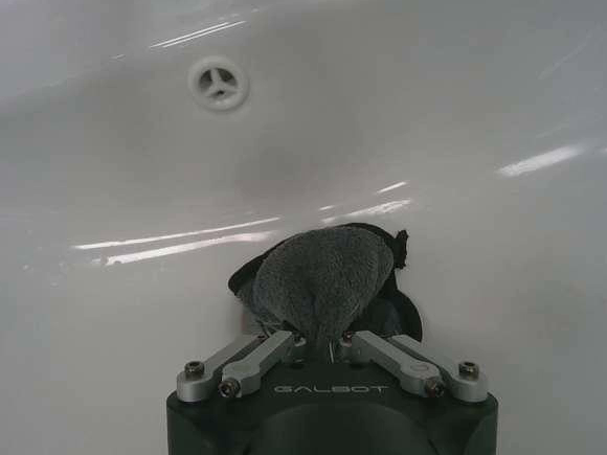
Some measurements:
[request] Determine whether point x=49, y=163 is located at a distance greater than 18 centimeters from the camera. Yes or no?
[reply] yes
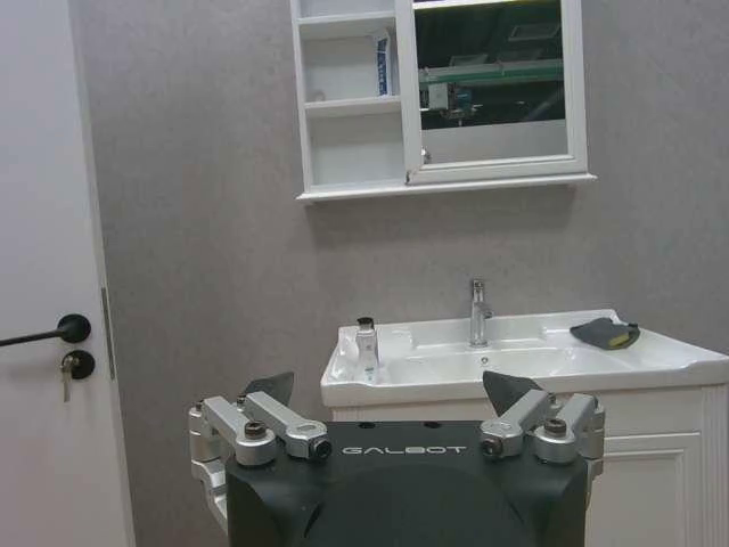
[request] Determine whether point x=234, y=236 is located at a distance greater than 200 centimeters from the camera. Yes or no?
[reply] no
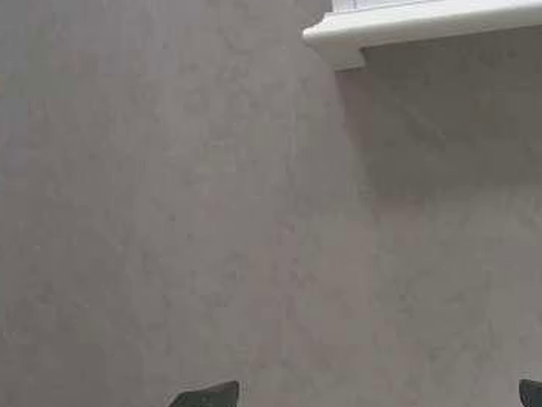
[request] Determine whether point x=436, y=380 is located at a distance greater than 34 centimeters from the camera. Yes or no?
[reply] yes
